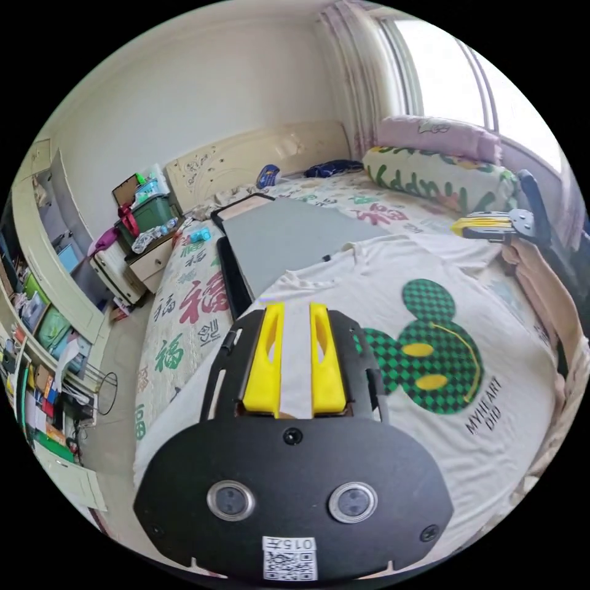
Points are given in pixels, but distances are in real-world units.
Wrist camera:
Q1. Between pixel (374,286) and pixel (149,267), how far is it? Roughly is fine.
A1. 2.99 m

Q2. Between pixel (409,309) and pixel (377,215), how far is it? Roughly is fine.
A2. 0.88 m

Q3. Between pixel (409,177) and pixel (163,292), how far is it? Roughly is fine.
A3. 2.44 m

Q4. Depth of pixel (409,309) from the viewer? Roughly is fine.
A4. 0.53 m

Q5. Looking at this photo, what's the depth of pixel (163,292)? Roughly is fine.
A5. 1.06 m

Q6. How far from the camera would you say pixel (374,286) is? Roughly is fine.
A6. 0.63 m

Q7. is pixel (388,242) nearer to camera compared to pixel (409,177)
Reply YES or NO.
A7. YES

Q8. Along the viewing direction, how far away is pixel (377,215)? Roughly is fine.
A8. 1.10 m

